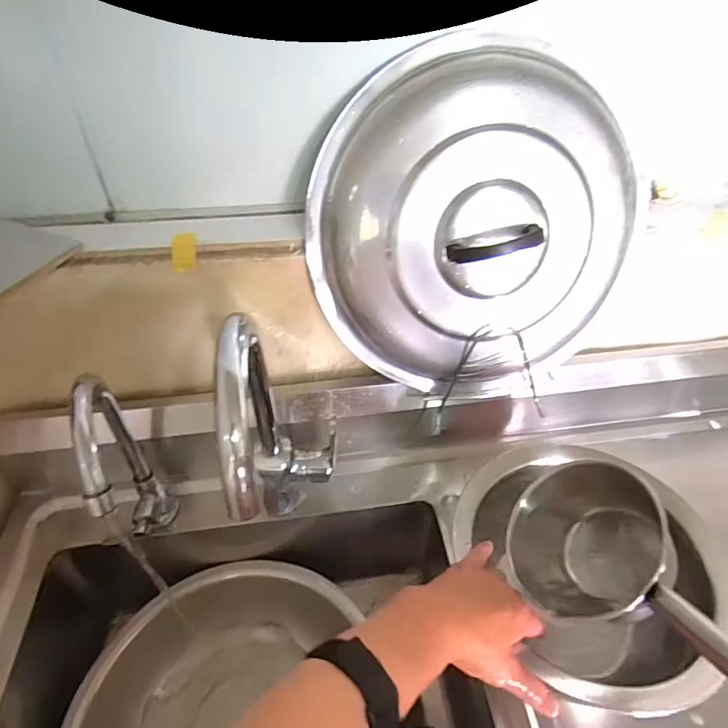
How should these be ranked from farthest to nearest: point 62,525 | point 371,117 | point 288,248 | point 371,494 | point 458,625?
point 371,494 > point 62,525 > point 288,248 > point 371,117 > point 458,625

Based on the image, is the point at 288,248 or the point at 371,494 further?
the point at 371,494

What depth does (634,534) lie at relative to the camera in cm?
46.3

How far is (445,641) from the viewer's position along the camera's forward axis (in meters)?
0.352

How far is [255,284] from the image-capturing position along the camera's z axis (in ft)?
1.827

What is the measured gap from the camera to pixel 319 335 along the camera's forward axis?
62.1 cm

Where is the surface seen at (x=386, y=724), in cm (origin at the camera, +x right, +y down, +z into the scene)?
(1.4, 22.1, 29.6)

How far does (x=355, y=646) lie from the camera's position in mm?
315

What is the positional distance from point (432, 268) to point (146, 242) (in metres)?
0.327

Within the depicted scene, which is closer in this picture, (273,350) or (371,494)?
(273,350)

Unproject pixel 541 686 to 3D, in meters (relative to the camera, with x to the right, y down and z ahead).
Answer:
(0.143, 0.260, 0.390)

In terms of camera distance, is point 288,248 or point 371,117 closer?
point 371,117

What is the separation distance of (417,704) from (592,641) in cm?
32.4

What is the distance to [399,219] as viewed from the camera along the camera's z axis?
0.510m

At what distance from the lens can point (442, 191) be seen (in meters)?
0.498

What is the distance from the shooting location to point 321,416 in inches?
25.48

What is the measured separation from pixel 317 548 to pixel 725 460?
0.659 m

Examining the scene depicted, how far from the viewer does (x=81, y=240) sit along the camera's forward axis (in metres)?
0.525

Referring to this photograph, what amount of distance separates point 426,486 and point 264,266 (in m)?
0.413

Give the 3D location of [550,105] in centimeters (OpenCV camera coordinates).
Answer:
(18.0, -25.0, 46.7)

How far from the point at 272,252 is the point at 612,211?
374 millimetres

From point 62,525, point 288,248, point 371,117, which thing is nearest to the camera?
point 371,117
